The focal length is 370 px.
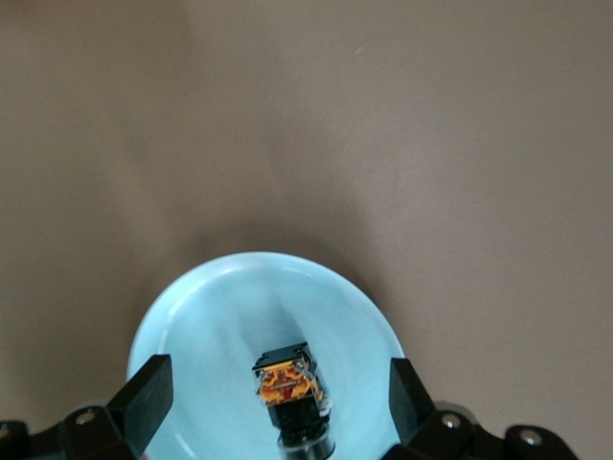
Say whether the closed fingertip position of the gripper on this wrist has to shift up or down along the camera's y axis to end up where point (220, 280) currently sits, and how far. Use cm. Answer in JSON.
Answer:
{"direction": "up", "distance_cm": 2.8}

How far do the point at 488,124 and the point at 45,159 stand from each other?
0.987ft

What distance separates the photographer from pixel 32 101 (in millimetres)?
260

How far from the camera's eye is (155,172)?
25.3 cm

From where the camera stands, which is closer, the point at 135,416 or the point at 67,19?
the point at 135,416

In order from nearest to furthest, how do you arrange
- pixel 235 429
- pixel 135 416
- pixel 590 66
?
pixel 135 416 → pixel 590 66 → pixel 235 429

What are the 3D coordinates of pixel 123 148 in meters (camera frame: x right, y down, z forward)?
(-0.128, -0.058, 0.254)

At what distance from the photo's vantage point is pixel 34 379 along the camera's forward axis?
0.898ft

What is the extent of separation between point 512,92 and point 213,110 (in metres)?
0.19

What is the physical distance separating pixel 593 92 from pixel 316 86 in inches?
6.51

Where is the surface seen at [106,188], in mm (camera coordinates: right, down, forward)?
(-141, -30, 258)

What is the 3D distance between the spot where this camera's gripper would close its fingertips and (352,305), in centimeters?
8.2

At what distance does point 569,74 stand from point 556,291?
131mm

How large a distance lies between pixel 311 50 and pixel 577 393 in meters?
0.27

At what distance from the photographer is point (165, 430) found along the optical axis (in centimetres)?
25.4

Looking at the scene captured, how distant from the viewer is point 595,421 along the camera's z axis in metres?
0.23

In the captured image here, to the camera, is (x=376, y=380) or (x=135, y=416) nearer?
(x=135, y=416)

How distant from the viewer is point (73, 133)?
25.8 cm

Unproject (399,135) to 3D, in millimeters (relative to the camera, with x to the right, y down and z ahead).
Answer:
(57, -60, 233)

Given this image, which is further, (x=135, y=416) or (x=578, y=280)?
(x=578, y=280)

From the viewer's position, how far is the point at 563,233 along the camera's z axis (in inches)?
8.85

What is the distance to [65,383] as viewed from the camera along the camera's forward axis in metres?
0.27

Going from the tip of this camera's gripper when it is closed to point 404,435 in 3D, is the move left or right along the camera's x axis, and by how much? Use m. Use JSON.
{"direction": "right", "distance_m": 0.043}

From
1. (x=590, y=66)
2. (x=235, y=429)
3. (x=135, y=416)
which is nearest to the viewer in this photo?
(x=135, y=416)

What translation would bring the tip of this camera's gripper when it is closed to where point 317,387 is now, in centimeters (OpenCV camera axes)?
(1.6, 3.5, 6.1)

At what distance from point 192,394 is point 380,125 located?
22.0 cm

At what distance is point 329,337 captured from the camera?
9.47 inches
